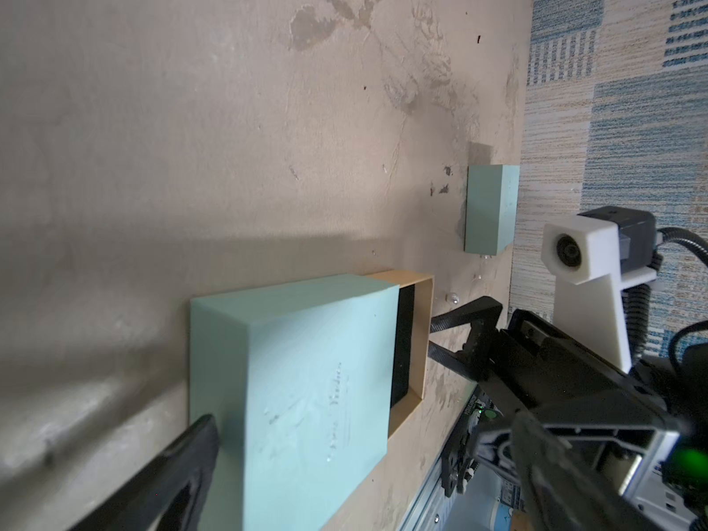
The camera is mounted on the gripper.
Tell me how far into the scene pixel (x=235, y=24) sits, measured from the camera. (in cm)
Answer: 10.7
the camera and pixel (x=312, y=230) less than 40 cm apart? Reply YES or NO.
Answer: YES.
Need depth of the bead at pixel (x=452, y=298) from the camera. (in cm)
Answer: 30.9
